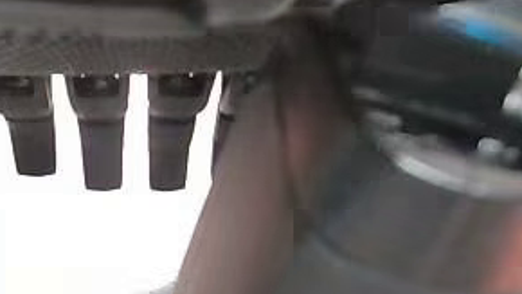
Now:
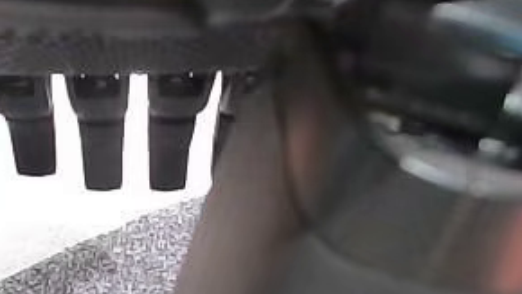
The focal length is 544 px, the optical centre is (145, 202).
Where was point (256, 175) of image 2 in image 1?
on the gripper
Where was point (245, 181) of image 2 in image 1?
on the gripper
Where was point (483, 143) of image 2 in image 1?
on the gripper
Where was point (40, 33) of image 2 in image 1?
on the gripper
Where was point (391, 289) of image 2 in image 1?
on the gripper
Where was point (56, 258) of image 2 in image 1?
out of view
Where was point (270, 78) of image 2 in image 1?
on the gripper
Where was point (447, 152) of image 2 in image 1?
on the gripper
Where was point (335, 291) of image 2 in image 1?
on the gripper
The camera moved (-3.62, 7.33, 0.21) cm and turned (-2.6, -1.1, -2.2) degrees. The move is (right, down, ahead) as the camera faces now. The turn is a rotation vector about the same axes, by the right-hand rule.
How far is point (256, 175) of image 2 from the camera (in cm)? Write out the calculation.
Same point in image 1: it moves with the camera, so can't triangulate
Estimated depth ~ 7.1 cm
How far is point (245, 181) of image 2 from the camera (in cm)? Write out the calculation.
Same point in image 1: it moves with the camera, so can't triangulate
Estimated depth ~ 7.3 cm
